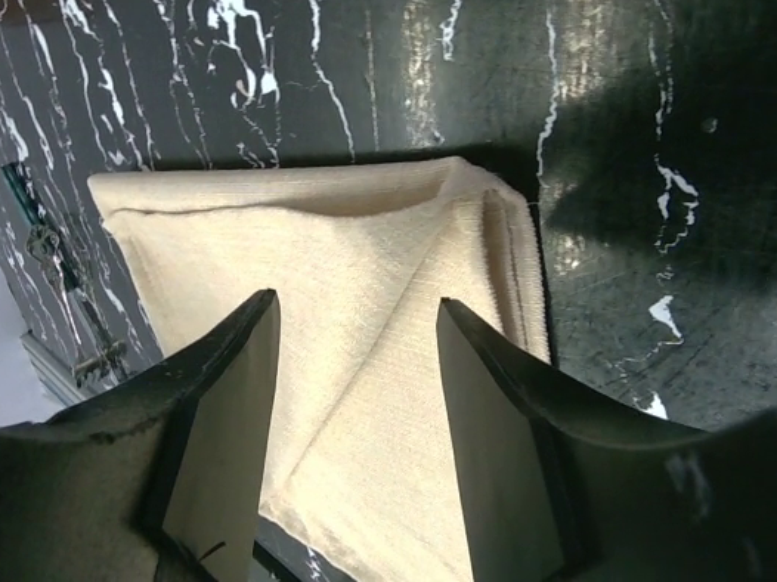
the cloth located at x=361, y=248 forward offset from the gripper tips along the approach axis - 36 mm
